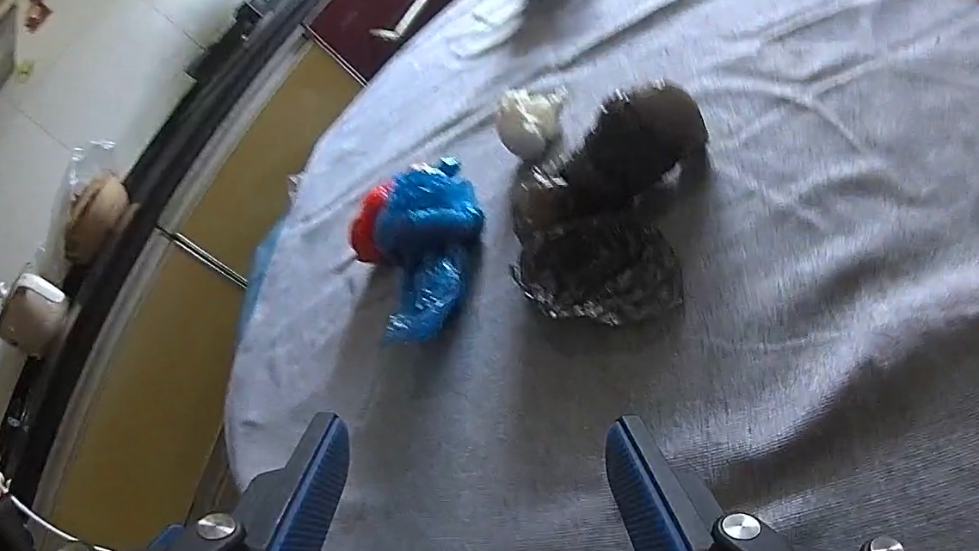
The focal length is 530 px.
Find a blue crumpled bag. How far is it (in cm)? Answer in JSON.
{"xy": [430, 227], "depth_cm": 32.5}
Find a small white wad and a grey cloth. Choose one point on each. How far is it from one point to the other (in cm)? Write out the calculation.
Small white wad: at (529, 120), depth ≈ 35.0 cm
Grey cloth: at (852, 279), depth ≈ 18.0 cm
Gap in the image plane ≈ 16.2 cm
Depth gap = 35.0 - 18.0 = 17.0 cm
Straight-line distance = sqrt(gap in the image plane^2 + depth gap^2) = sqrt(16.2^2 + 17.0^2) = 23.5 cm
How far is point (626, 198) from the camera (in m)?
0.265
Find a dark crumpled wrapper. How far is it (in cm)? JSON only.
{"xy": [645, 145], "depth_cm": 24.9}
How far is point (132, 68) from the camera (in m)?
1.060
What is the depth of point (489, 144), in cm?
42.6
